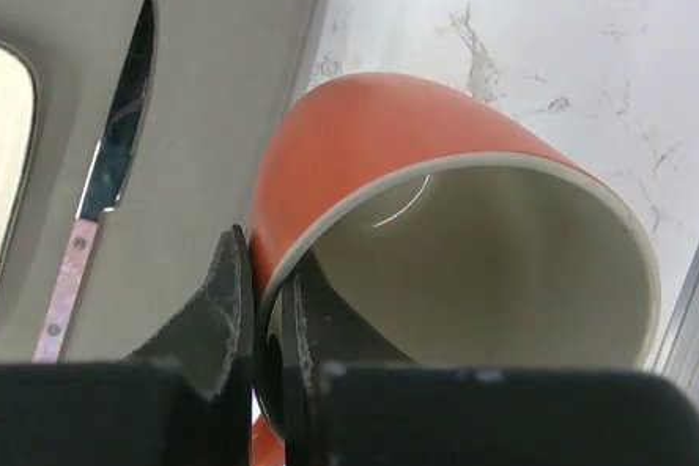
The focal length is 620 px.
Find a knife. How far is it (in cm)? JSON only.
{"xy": [117, 145], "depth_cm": 30.6}
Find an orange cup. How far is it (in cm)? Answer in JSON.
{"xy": [463, 236], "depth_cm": 18.7}
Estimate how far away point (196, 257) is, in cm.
31.8
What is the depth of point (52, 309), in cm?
31.0
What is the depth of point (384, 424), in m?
0.032
